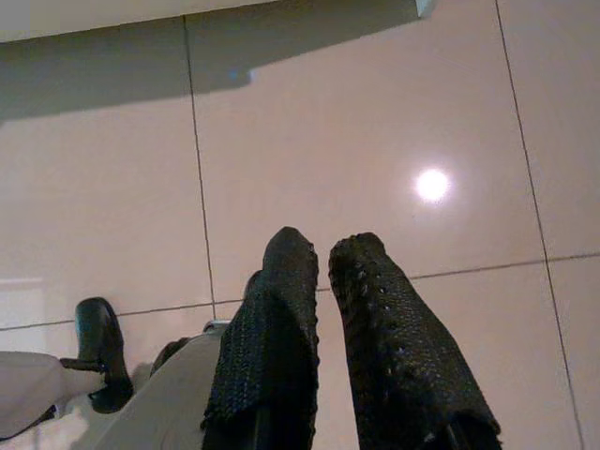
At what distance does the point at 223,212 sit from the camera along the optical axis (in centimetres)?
67.9

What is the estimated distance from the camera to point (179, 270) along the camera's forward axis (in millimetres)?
671

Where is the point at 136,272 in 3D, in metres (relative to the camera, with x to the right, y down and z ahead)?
(-0.291, 0.092, 0.673)

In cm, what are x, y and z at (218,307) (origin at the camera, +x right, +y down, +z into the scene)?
(-14.2, 15.1, 66.4)

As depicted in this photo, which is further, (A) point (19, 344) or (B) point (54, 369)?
(A) point (19, 344)

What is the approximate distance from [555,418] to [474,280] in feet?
0.855

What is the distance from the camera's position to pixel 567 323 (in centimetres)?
64.9

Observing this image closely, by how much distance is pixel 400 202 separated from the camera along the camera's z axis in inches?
26.43

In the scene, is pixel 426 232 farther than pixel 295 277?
Yes

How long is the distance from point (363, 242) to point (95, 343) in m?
0.663

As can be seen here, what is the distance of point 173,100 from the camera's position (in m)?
0.702

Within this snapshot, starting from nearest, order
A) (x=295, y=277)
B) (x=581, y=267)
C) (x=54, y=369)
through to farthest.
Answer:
(x=295, y=277) < (x=54, y=369) < (x=581, y=267)

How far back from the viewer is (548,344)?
0.648 meters

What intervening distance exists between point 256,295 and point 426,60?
734 millimetres

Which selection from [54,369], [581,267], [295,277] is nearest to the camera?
[295,277]

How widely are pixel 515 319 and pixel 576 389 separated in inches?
5.85

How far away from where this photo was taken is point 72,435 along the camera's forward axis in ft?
2.136

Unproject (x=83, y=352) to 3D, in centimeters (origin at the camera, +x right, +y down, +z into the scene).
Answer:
(-35.2, 21.4, 61.5)

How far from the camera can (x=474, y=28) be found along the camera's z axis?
2.300 ft

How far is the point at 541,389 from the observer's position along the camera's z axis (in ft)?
2.109

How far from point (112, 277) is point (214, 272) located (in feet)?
0.597

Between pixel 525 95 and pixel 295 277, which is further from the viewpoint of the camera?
pixel 525 95

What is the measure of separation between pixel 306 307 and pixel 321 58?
27.64 inches
